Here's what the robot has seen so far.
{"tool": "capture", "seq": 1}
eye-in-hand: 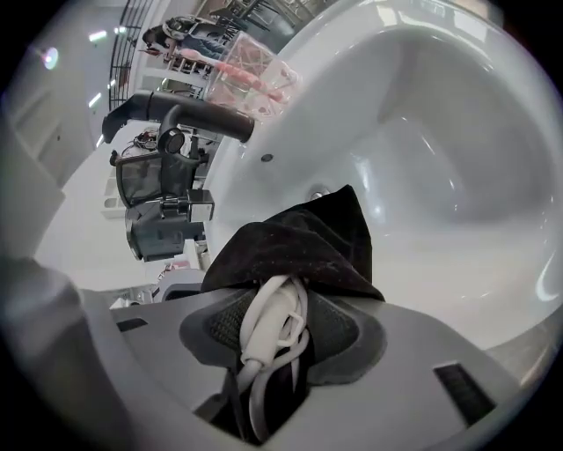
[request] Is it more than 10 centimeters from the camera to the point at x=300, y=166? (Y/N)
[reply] Y
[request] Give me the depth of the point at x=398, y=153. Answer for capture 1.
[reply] 14.2 centimeters
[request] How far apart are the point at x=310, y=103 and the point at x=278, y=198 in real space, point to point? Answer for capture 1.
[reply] 19.2 centimeters
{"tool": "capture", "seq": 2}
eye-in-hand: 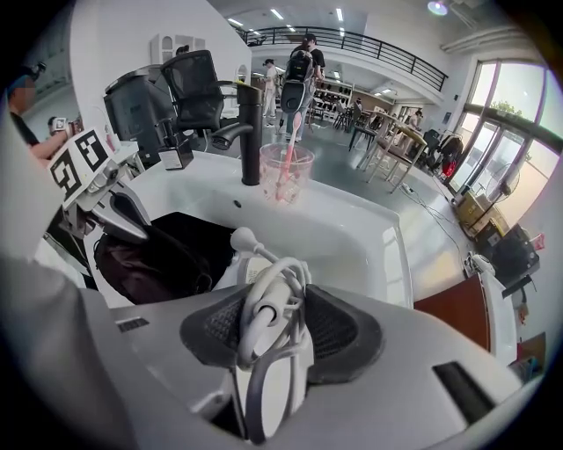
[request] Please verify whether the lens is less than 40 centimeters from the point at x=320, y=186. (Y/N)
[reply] Y
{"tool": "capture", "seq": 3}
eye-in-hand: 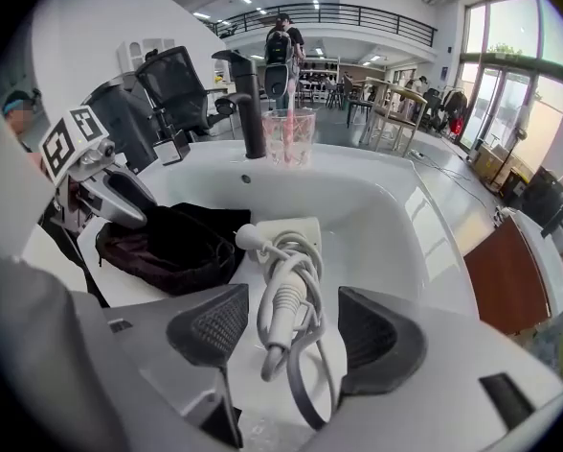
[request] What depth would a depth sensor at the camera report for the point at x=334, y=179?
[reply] 22.6 centimeters
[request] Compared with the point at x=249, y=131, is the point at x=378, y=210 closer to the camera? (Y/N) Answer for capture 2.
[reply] N
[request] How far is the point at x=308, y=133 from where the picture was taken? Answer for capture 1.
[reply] 16.9 centimeters
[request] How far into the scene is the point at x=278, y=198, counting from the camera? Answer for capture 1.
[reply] 29.1 centimeters
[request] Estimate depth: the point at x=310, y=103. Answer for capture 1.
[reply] 12.9 centimeters
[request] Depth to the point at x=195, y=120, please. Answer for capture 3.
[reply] 82.9 centimeters
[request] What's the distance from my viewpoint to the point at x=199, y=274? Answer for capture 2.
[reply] 15.9 centimeters
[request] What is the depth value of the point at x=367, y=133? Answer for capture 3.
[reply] 140.1 centimeters
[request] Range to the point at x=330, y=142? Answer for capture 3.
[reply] 153.9 centimeters
